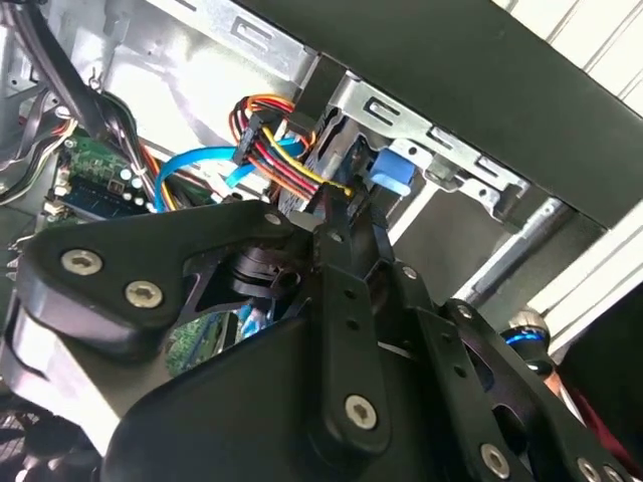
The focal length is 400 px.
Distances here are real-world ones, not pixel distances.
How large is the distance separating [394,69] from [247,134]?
0.06m

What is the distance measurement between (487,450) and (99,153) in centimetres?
31.3

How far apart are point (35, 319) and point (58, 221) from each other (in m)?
0.31

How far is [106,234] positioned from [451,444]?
0.07 meters

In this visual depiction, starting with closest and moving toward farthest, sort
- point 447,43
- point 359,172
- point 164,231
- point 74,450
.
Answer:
point 164,231
point 447,43
point 359,172
point 74,450

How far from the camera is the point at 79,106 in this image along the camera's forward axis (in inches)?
6.80

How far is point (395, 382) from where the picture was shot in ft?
0.27

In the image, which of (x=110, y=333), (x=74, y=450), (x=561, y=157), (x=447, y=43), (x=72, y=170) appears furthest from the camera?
(x=74, y=450)

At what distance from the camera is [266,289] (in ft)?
0.35

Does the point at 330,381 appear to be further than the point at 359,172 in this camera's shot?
No

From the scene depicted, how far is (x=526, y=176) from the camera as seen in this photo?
0.460ft

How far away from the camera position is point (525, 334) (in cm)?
40.8

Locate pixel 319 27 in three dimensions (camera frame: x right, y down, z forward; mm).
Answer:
(0, -60, 113)

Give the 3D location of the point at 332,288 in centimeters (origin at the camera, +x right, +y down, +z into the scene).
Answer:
(0.3, 1.1, 8.8)

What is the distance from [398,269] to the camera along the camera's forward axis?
0.12 meters

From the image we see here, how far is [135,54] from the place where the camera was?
27.3 centimetres

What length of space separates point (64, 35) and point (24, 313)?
210 mm

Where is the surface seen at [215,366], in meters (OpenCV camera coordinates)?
(-0.018, 0.022, 0.067)

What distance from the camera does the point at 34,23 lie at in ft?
0.49

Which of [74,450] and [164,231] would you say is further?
[74,450]

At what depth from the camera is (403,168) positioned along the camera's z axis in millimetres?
154

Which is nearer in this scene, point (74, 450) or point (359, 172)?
point (359, 172)

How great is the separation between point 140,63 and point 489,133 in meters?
0.25
